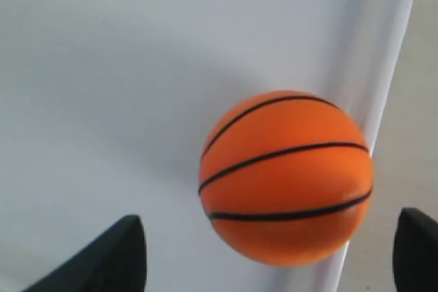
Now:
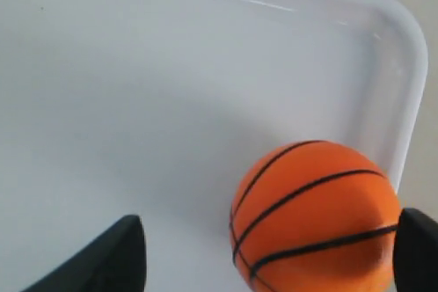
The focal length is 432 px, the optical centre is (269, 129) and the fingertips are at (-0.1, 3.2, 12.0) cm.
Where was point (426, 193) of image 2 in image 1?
[410, 125]
